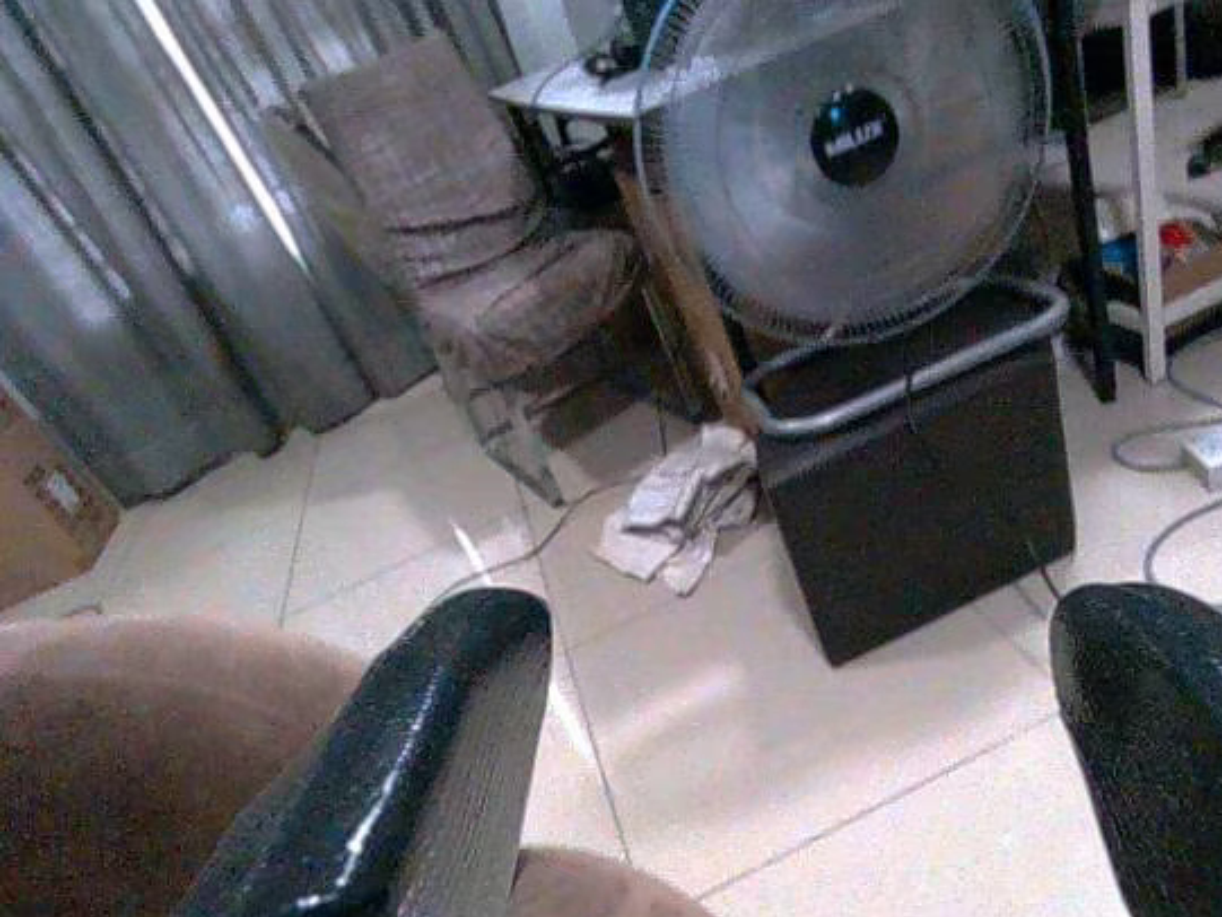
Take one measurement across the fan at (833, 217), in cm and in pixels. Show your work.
Real size: about 40.2 cm
Endpoints: (658, 217), (1022, 217)
Size in the image = 1022 - 658 = 364 px
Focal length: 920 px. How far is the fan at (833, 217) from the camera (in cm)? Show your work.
Distance = focal length * real size / size in the image = 920 * 40.2 / 364 = 101.6 cm
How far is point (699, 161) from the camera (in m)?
0.954
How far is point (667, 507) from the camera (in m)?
1.449
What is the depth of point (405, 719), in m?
0.070
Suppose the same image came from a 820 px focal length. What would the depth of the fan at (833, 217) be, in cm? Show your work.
Distance = focal length * real size / size in the image = 820 * 40.2 / 364 = 90.6 cm
